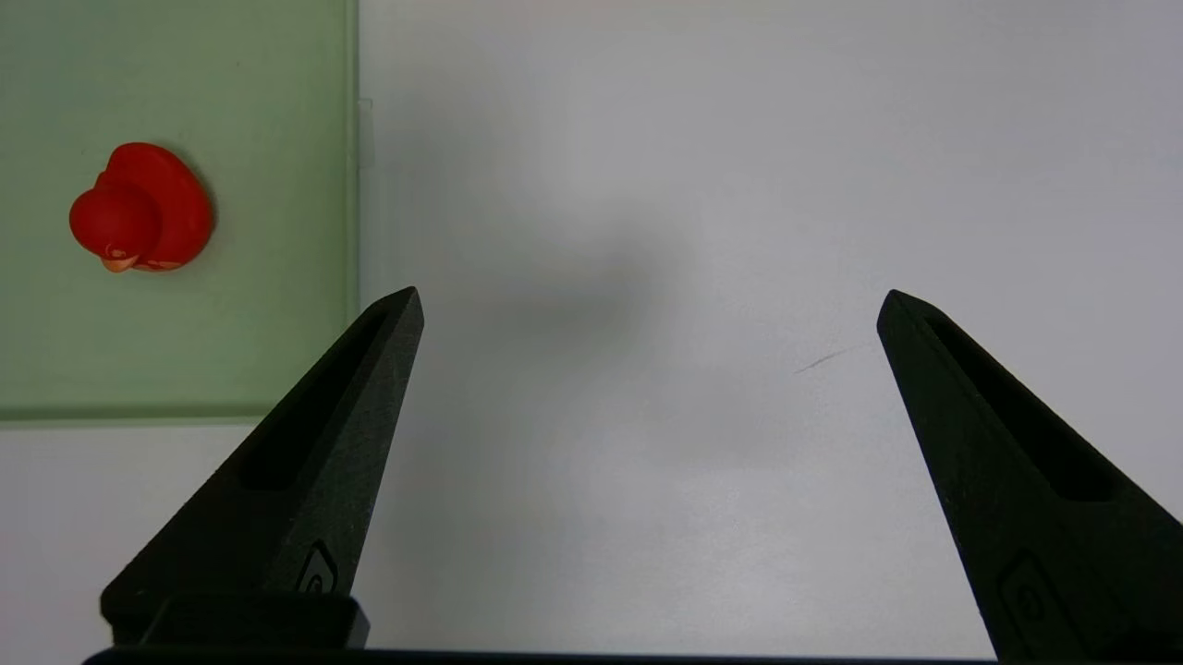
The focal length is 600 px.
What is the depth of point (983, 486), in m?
0.08
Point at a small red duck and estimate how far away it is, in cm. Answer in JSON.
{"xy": [141, 218], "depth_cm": 22.8}
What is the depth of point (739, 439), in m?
0.26
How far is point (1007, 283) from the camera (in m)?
0.27
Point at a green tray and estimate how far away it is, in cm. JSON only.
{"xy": [215, 79], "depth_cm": 26.1}
